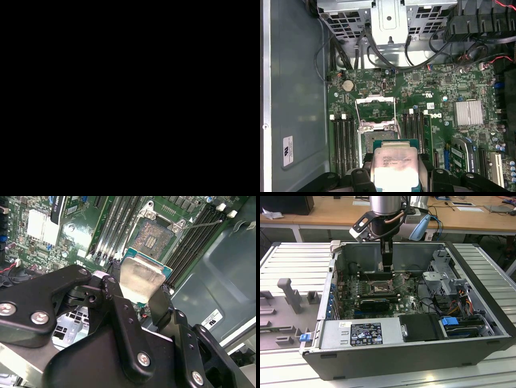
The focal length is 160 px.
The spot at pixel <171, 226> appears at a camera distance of 238 mm.
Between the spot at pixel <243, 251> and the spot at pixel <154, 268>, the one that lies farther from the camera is the spot at pixel <243, 251>.
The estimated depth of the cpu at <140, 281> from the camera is 146 mm.
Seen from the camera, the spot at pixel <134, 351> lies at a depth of 62 mm.
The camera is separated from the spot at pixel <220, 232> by 245 mm.
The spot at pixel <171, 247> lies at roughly 258 mm from the camera.
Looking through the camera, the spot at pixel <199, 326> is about 115 mm away.
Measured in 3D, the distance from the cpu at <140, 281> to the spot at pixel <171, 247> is 141 mm.
